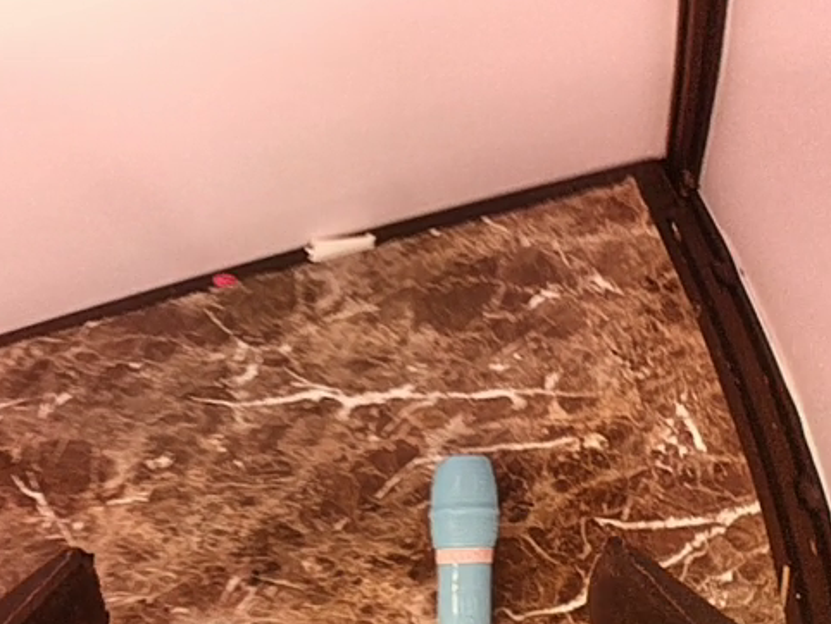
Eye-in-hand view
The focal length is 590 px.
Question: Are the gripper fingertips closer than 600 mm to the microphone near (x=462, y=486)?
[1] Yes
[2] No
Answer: 1

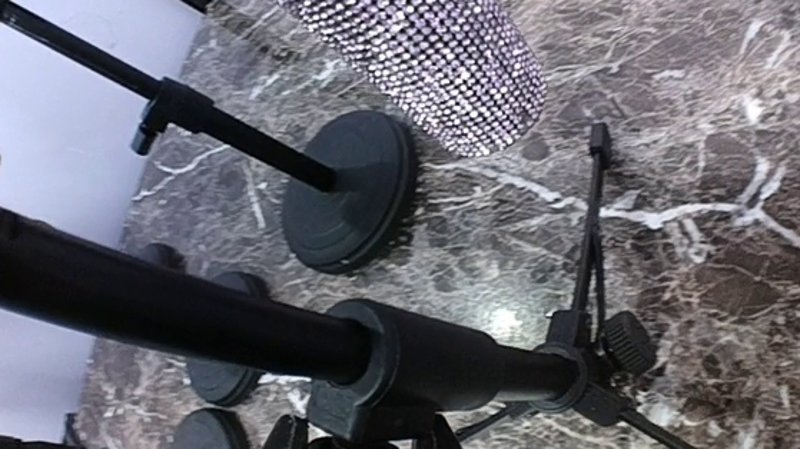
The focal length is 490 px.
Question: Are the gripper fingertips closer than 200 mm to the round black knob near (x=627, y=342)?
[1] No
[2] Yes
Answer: 2

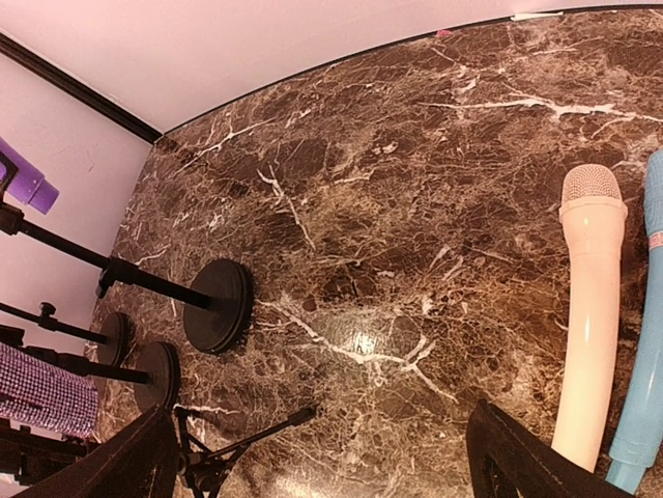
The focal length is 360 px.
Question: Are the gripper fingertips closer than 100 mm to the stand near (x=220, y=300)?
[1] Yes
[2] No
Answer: 2

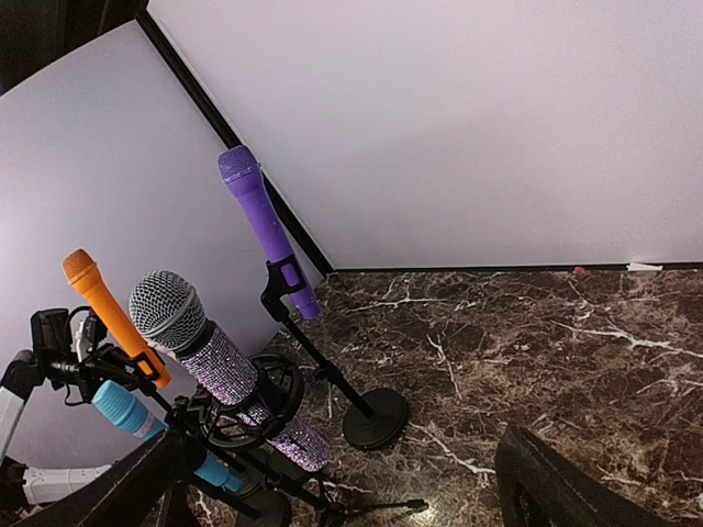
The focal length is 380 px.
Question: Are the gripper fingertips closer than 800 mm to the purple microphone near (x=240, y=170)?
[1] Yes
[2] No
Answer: 1

